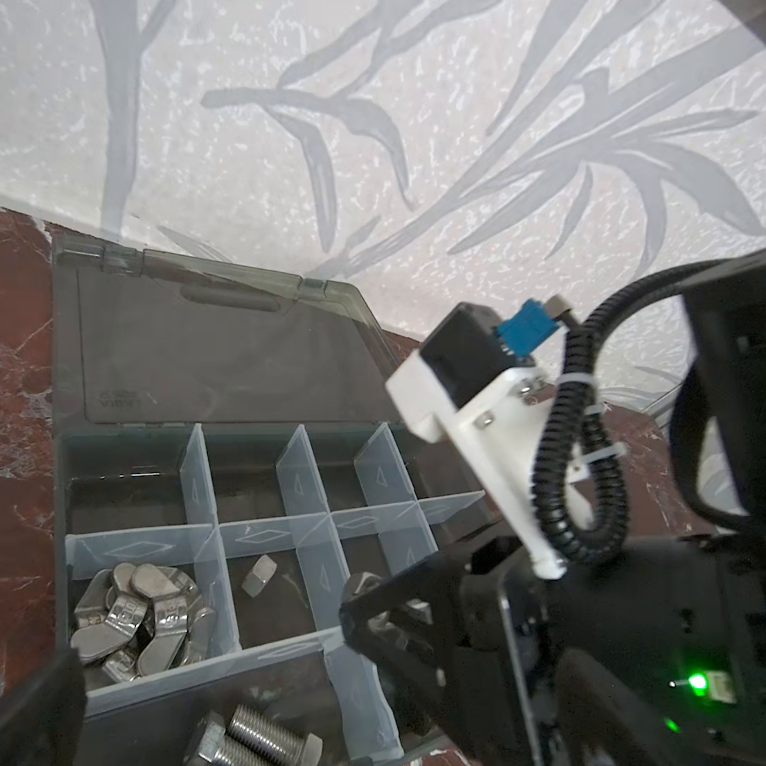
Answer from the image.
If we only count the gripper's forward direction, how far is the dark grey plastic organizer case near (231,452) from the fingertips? 22.4 cm
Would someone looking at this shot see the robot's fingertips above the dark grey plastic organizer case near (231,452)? no
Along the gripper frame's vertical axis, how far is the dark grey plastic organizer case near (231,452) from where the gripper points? down by 8.3 cm
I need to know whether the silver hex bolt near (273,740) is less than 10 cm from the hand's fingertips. no
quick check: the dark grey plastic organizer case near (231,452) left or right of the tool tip left
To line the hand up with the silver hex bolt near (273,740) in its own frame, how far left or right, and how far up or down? left by 2.5 cm / down by 16.6 cm
